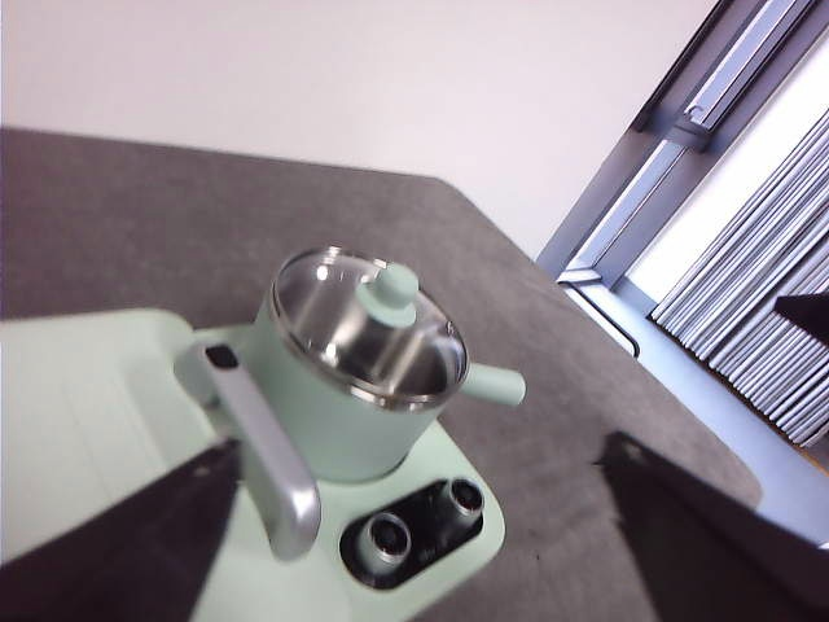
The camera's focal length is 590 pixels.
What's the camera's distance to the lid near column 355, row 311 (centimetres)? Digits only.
40.9
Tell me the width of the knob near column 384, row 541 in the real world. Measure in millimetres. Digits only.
35
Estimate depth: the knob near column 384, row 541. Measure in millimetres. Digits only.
376
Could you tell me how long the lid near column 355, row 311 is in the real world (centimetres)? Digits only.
15.1
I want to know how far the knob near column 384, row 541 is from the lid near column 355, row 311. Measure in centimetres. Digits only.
15.2
